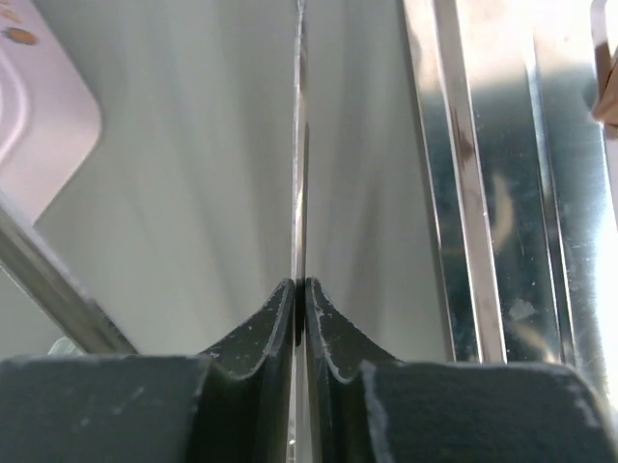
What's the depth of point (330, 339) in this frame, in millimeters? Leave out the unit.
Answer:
86
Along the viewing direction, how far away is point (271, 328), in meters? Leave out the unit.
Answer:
0.093
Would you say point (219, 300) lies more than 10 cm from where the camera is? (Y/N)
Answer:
Y
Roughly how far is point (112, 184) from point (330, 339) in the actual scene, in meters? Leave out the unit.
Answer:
0.199
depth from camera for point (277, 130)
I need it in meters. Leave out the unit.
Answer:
0.187
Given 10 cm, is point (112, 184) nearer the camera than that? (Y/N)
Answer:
N
